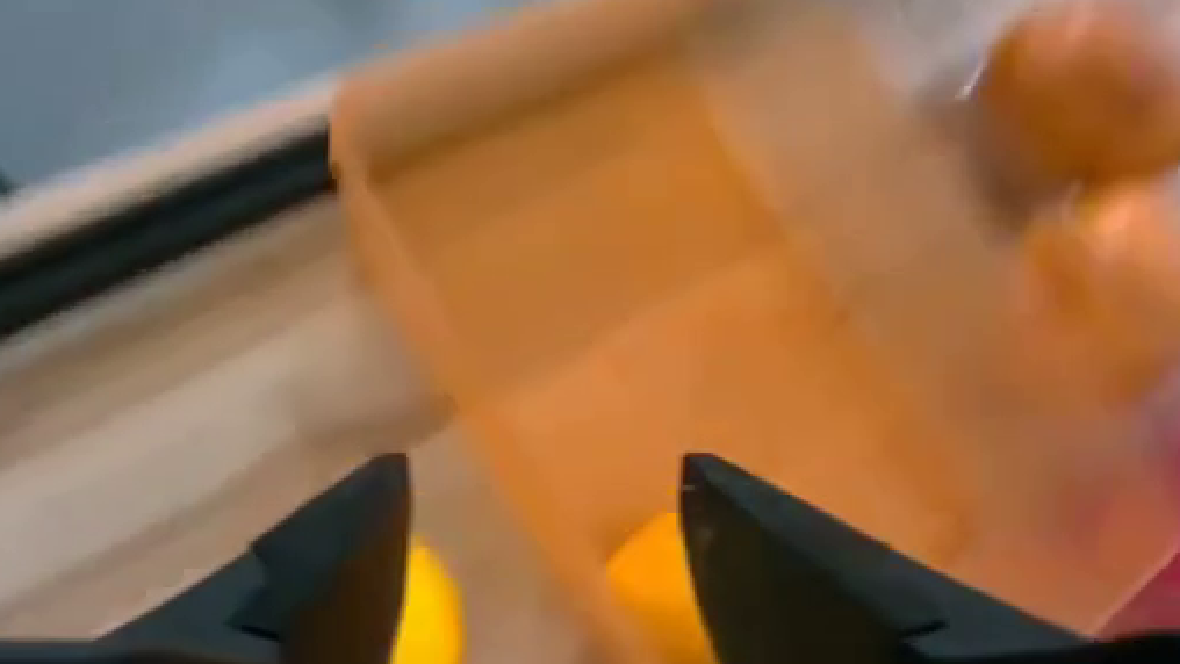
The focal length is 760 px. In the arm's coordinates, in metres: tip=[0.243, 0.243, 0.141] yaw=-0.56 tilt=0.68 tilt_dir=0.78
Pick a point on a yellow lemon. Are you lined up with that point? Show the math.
Yellow lemon: at (649, 576)
Going straight down, the gripper lands at: (436, 555)
Error right in the image ≈ 0.061 m
Error up in the image ≈ -0.008 m
Image right, in the arm's axes = (cos(yaw), sin(yaw)) = (cos(-0.56), sin(-0.56)) = (0.847, -0.531)
Image up, in the arm's axes = (-sin(yaw), cos(yaw)) = (0.531, 0.847)
Move = error right × image right + error up × image up = 0.061 × (0.847, -0.531) + (-0.008) × (0.531, 0.847) = (0.047, -0.039) m
New position = tip + move = (0.243, 0.243) + (0.047, -0.039) = (0.290, 0.204) m
Length of the move = √(0.047² + (-0.039)²) = 0.061 m
Lined up (within 0.02 m)? 0.061 ≥ 0.02, so no
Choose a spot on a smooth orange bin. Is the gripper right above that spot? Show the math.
Smooth orange bin: at (663, 289)
Going straight down, the gripper lands at: (436, 555)
Error right in the image ≈ 0.087 m
Error up in the image ≈ 0.103 m
Image right, in the arm's axes = (cos(yaw), sin(yaw)) = (cos(-0.56), sin(-0.56)) = (0.847, -0.531)
Image up, in the arm's axes = (-sin(yaw), cos(yaw)) = (0.531, 0.847)
Move = error right × image right + error up × image up = 0.087 × (0.847, -0.531) + 0.103 × (0.531, 0.847) = (0.128, 0.041) m
New position = tip + move = (0.243, 0.243) + (0.128, 0.041) = (0.371, 0.284) m
Length of the move = √(0.128² + 0.041²) = 0.134 m
Lined up (within 0.02 m)? 0.134 ≥ 0.02, so no
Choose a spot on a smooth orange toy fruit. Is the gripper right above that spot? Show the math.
Smooth orange toy fruit: at (1092, 103)
Going straight down, the gripper lands at: (436, 555)
Error right in the image ≈ 0.263 m
Error up in the image ≈ 0.180 m
Image right, in the arm's axes = (cos(yaw), sin(yaw)) = (cos(-0.56), sin(-0.56)) = (0.847, -0.531)
Image up, in the arm's axes = (-sin(yaw), cos(yaw)) = (0.531, 0.847)
Move = error right × image right + error up × image up = 0.263 × (0.847, -0.531) + 0.180 × (0.531, 0.847) = (0.318, 0.013) m
New position = tip + move = (0.243, 0.243) + (0.318, 0.013) = (0.561, 0.256) m
Length of the move = √(0.318² + 0.013²) = 0.318 m
Lined up (within 0.02 m)? 0.318 ≥ 0.02, so no
